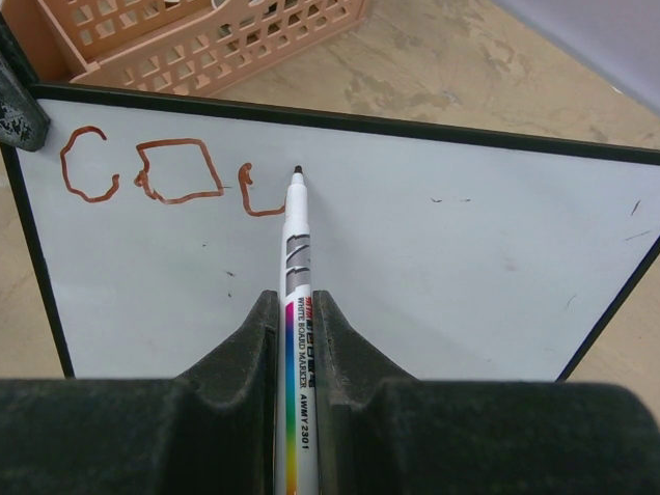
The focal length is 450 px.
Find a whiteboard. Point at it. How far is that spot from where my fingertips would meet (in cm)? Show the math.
Where the fingertips would meet: at (296, 299), depth ≈ 15.0 cm
Whiteboard: at (489, 235), depth ≈ 20.7 cm
Forward = object depth − fingertip depth = 20.7 − 15.0 = 5.7 cm
Right of the fingertips ≈ 8.8 cm
Down from the fingertips ≈ -2.4 cm
Total distance = √(forward² + right² + down²) = √(5.7² + 8.8² + (-2.4)²) = 10.8 cm
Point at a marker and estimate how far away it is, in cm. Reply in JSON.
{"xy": [297, 473], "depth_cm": 9.9}
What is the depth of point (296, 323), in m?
0.128
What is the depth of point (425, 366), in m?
0.261
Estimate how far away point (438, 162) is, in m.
0.186
